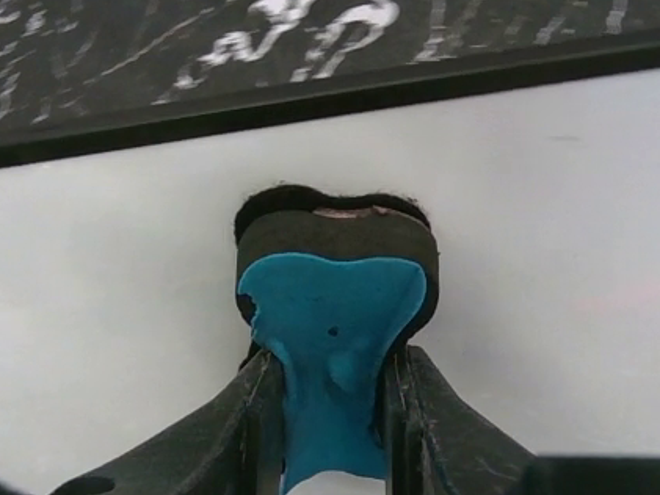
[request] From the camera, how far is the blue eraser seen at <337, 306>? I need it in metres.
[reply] Roughly 0.125 m from the viewpoint.
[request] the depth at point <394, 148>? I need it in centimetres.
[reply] Roughly 12.1 cm from the viewpoint.
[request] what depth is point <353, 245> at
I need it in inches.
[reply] I'd say 4.7 in.
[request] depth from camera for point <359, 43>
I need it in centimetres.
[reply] Around 33.2 cm.
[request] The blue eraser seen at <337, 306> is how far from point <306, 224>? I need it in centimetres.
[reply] About 1.6 cm.
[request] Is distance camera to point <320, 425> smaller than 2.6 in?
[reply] no
